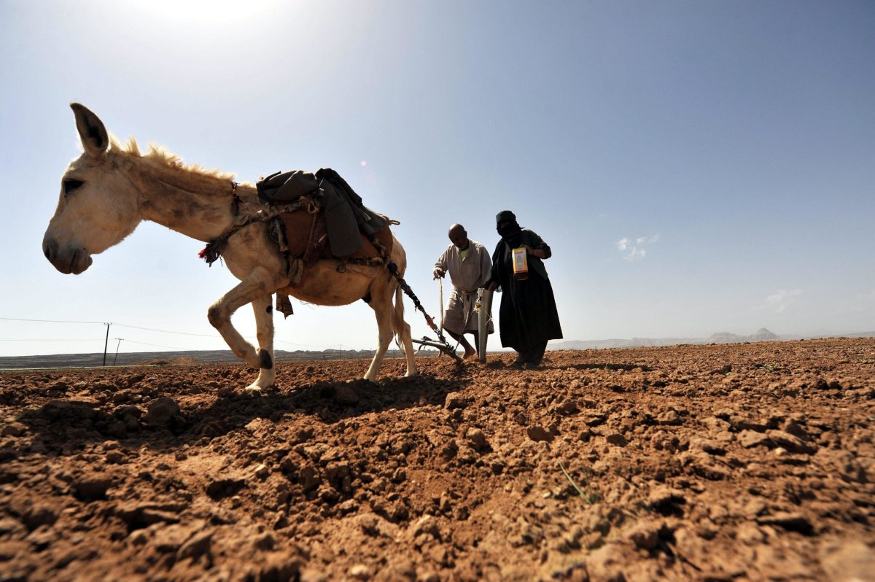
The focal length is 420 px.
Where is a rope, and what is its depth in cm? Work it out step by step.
Location: (421, 309)
Opposite edges: (388, 262), (459, 362)
Size in the image = √((459 - 388)² + (362 - 262)²) = 123 px
Physical size ≈ 96.7 cm
Distance = focal length × physical size / size in the image = 420 × 96.7 / 123 = 330.2 cm
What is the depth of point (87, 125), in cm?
218.9
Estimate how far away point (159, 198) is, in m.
2.39
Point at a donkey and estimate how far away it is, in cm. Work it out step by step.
Location: (205, 216)
Opposite edges: (66, 171), (410, 340)
Size in the image = √((410 - 66)² + (340 - 171)²) = 383 px
Physical size ≈ 220.5 cm
Distance = focal length × physical size / size in the image = 420 × 220.5 / 383 = 241.8 cm
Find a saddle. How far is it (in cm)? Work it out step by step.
Location: (322, 224)
Opposite edges: (255, 187), (386, 258)
Size in the image = √((386 - 255)² + (258 - 187)²) = 149 px
Physical size ≈ 95.4 cm
Distance = focal length × physical size / size in the image = 420 × 95.4 / 149 = 268.9 cm
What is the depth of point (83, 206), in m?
2.17
